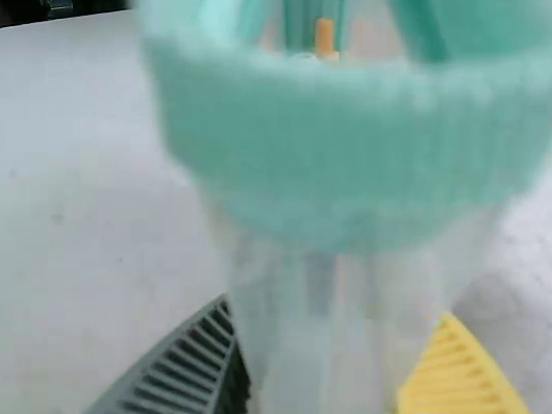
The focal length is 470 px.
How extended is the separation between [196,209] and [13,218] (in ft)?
0.35

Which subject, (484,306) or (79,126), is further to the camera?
(79,126)

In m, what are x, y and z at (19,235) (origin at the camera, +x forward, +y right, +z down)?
(0.276, -0.146, 0.016)

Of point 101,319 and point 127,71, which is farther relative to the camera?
point 127,71

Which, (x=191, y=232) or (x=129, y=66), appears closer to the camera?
(x=191, y=232)

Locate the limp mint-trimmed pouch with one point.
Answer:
(350, 161)

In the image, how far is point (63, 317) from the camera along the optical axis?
0.24 meters

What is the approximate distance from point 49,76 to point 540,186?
0.36 m

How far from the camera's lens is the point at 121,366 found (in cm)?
22.8

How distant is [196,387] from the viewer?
0.297 ft

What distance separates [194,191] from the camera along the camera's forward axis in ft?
0.96

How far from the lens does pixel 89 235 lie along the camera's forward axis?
27.4cm

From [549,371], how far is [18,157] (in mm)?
330

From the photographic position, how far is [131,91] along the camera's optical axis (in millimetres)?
352

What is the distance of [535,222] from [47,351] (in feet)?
0.90

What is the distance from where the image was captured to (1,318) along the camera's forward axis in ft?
0.80

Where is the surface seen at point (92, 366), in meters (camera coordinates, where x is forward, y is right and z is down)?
(0.229, -0.087, 0.076)

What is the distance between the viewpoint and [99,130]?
32.7 cm
